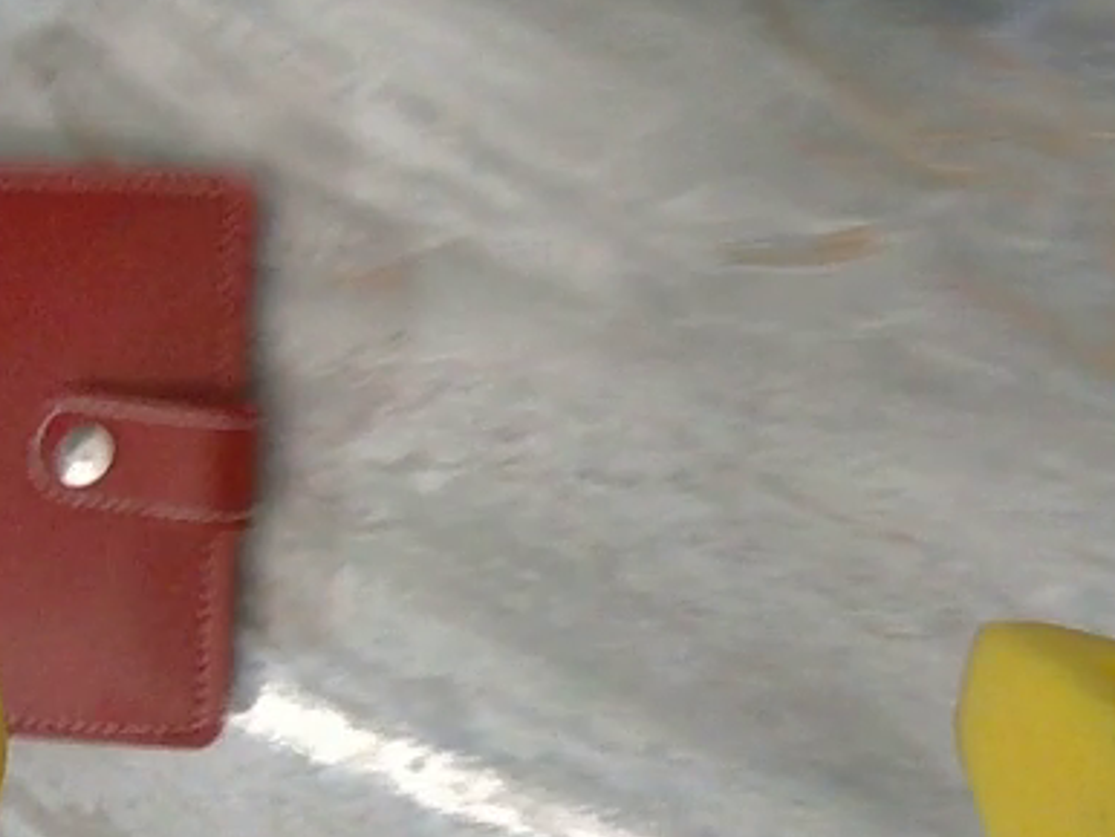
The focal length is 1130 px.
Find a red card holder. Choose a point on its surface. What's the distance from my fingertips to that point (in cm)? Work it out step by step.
Where the fingertips would meet: at (481, 687), depth ≈ 9.3 cm
Red card holder: at (50, 469), depth ≈ 20.0 cm
Forward = object depth − fingertip depth = 20.0 − 9.3 = 10.7 cm
Right of the fingertips ≈ -7.5 cm
Down from the fingertips ≈ 0.2 cm
Total distance = √(forward² + right² + down²) = √(10.7² + (-7.5)² + 0.2²) = 13.1 cm
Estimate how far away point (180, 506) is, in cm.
19.7
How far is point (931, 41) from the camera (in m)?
0.195
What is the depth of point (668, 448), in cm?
19.9
